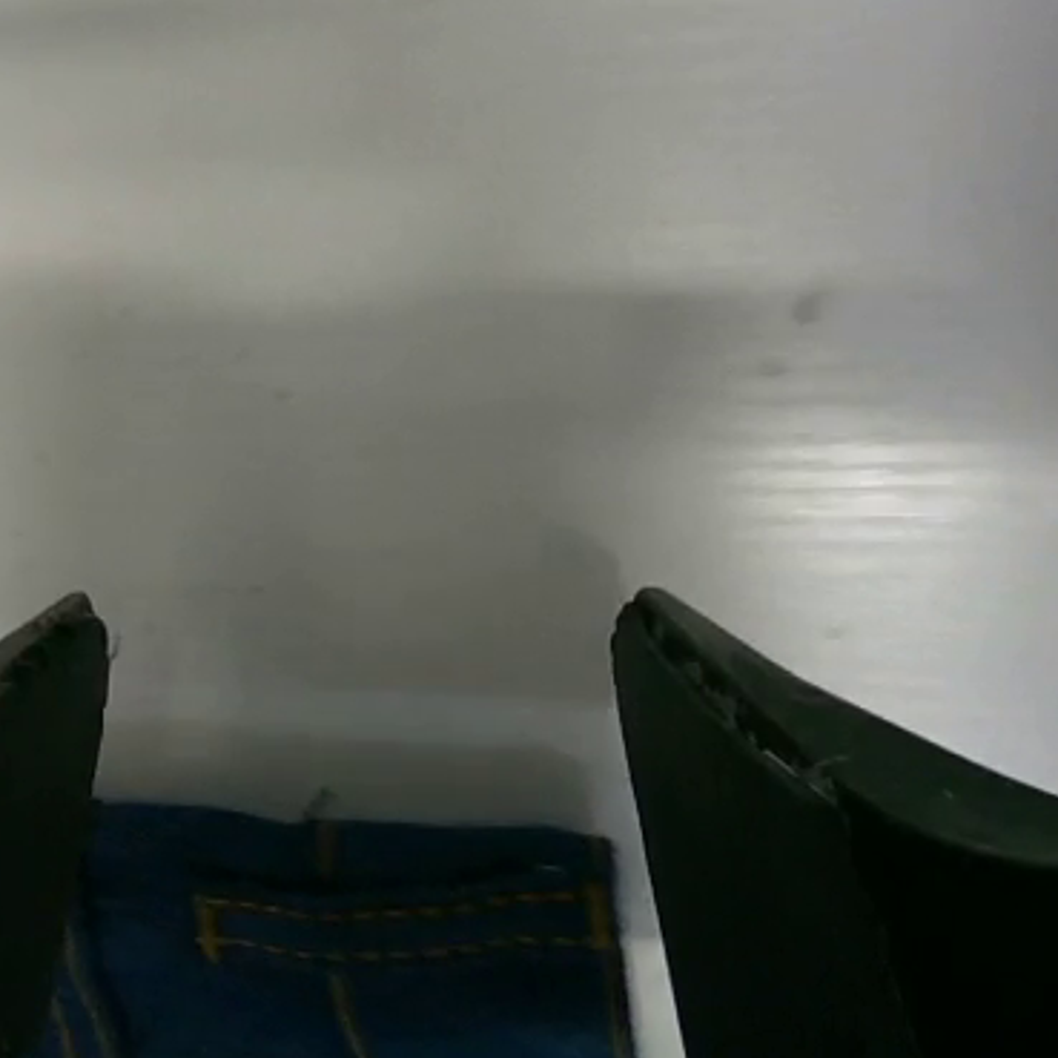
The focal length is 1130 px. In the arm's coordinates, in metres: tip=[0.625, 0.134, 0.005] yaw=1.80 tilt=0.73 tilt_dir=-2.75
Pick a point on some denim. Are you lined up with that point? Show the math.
Denim: at (313, 970)
Spot straight below the gripper: (365, 597)
Error right in the picture ≈ -0.007 m
Error up in the picture ≈ -0.058 m
Picture right, in the arm's axes = (cos(yaw), sin(yaw)) = (cos(1.80), sin(1.80)) = (-0.227, 0.974)
Picture up, in the arm's axes = (-sin(yaw), cos(yaw)) = (-0.974, -0.227)
Move = error right · picture right + error up · picture up = -0.007 · (-0.227, 0.974) + (-0.058) · (-0.974, -0.227) = (0.058, 0.006) m
New position = tip + move = (0.625, 0.134) + (0.058, 0.006) = (0.683, 0.140) m
Distance to move = √(0.058² + 0.006²) = 0.058 m
Lined up (within 0.02 m)? 0.058 ≥ 0.02, so no
